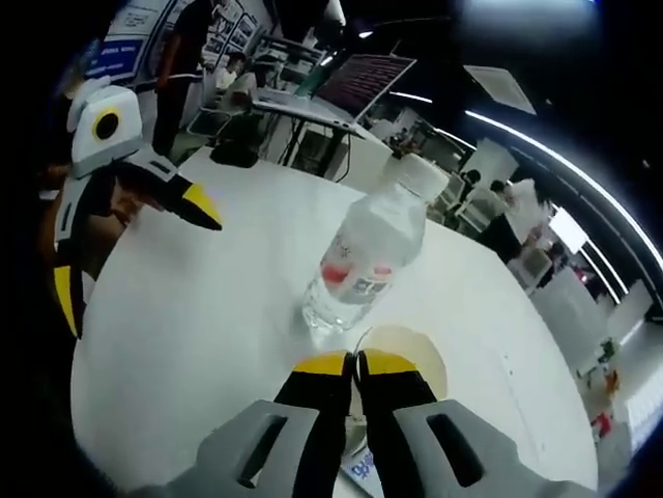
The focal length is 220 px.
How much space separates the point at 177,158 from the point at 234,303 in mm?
1964

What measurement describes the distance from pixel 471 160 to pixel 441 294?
482.0 cm

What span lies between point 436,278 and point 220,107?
1.913 meters

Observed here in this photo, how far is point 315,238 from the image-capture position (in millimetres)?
323

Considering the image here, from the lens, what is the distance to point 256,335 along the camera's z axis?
0.175 m

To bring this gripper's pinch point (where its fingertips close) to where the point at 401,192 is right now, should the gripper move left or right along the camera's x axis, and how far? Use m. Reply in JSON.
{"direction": "right", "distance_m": 0.020}

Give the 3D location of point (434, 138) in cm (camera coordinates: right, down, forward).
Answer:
(182.6, -258.6, 420.0)

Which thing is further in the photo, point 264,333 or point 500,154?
point 500,154

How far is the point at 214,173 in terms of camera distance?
32.4 cm

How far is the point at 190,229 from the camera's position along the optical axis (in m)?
0.215

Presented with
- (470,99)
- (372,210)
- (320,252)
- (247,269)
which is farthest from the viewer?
(470,99)

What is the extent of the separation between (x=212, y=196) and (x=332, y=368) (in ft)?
1.021

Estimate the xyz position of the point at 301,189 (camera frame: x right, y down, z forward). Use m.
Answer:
(-0.100, -0.130, 0.420)

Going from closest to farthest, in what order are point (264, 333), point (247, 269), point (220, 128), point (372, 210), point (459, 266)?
point (372, 210)
point (264, 333)
point (247, 269)
point (459, 266)
point (220, 128)

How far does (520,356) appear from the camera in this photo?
35.0 centimetres

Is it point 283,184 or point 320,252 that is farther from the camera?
point 283,184

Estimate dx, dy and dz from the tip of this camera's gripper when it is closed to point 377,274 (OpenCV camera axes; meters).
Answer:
(0.006, -0.042, 0.020)

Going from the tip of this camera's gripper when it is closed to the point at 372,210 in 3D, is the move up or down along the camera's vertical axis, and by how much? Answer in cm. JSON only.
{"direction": "up", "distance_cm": 8.4}

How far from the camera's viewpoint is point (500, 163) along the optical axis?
3636 millimetres

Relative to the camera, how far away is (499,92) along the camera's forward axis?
1890mm

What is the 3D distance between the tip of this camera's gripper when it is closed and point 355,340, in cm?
10.2

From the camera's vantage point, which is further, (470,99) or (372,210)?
(470,99)

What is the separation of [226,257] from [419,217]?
20.2 centimetres

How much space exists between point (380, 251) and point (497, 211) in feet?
9.732

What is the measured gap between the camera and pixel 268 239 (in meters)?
0.274

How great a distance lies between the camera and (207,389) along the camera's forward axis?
11.7cm

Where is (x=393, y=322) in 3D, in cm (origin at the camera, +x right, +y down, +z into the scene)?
(5.2, 8.5, 26.9)
